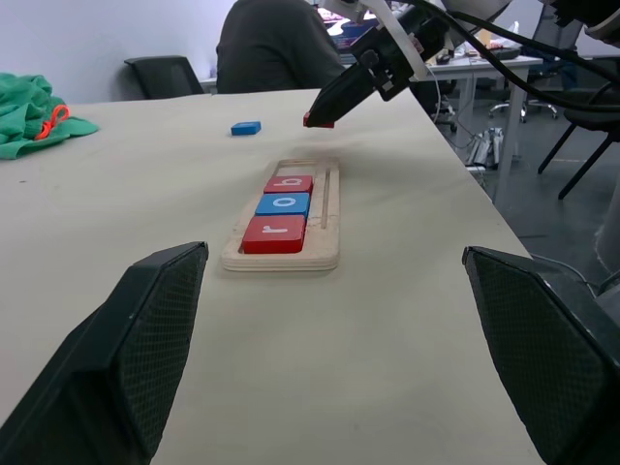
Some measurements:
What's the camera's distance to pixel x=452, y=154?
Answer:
About 325mm.
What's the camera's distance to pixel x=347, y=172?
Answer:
About 302mm.
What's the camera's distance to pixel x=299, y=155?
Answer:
About 347mm.
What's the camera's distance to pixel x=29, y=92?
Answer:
About 477mm.
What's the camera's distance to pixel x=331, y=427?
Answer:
About 110mm.
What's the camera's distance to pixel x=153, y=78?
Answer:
About 1047mm.
